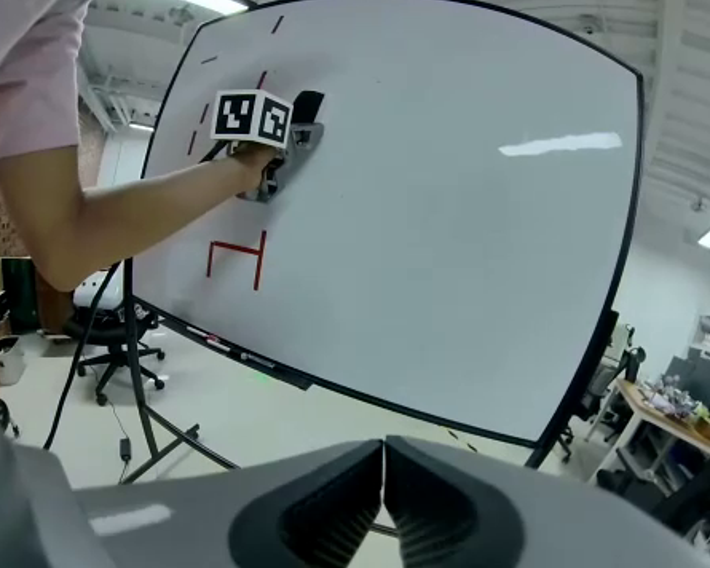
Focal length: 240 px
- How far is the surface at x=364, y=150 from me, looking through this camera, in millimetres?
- Somewhere near 412 mm.
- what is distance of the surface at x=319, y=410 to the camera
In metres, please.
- About 1.538 m.
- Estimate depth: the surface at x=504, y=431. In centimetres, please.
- I'd estimate 37.5 cm.
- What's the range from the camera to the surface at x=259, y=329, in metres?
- 0.500 m.
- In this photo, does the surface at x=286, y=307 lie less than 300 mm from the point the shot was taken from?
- No.
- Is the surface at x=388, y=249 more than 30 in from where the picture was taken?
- No.
